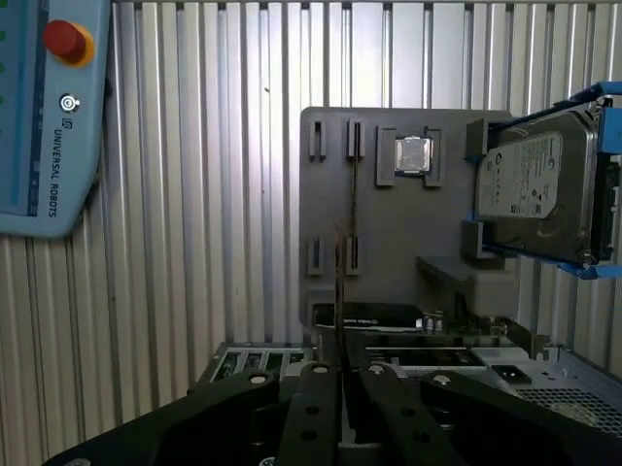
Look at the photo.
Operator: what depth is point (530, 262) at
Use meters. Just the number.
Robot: 0.390
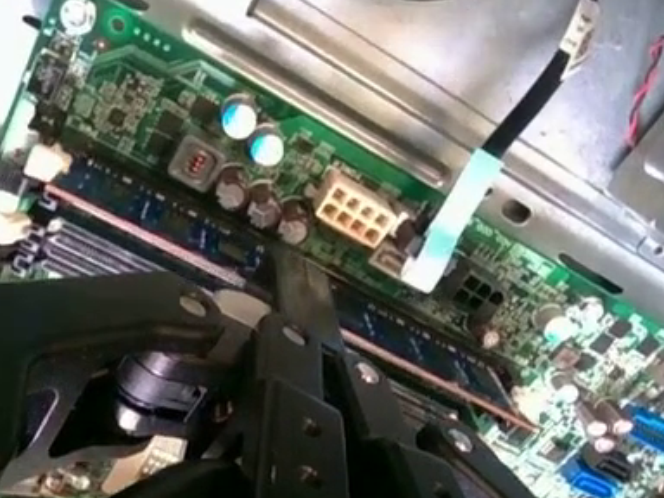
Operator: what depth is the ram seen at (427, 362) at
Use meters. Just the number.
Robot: 0.178
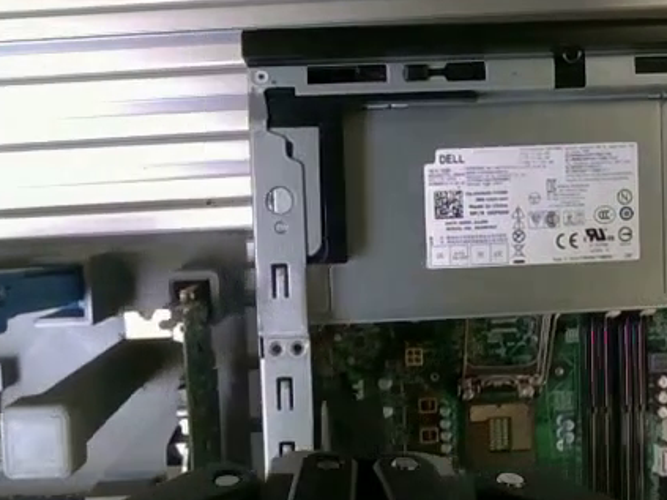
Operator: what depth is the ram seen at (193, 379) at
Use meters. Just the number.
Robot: 0.302
